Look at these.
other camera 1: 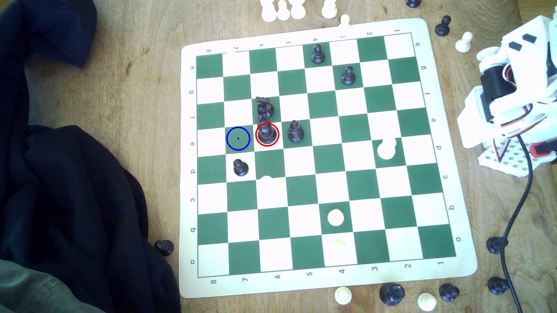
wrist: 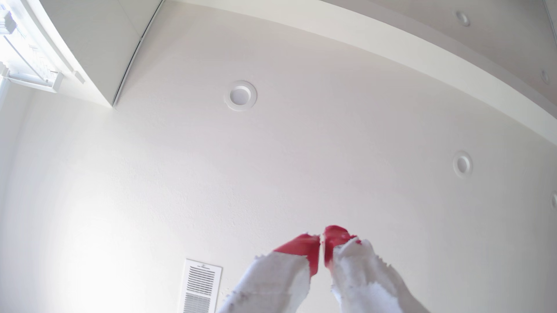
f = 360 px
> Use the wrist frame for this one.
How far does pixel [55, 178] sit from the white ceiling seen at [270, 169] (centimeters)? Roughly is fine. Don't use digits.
Sixty-three centimetres
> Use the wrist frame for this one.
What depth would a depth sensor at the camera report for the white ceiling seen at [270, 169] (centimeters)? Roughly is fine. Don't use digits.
Ninety centimetres
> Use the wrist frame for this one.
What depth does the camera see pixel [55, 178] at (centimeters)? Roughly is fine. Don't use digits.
Eighty-one centimetres
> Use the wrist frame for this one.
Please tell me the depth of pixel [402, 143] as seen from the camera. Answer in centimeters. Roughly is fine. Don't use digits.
Ninety-six centimetres
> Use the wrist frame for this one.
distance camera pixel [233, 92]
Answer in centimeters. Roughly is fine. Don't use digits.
Ninety-three centimetres
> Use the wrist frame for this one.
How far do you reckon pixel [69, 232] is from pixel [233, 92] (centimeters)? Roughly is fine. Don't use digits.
Sixty-two centimetres
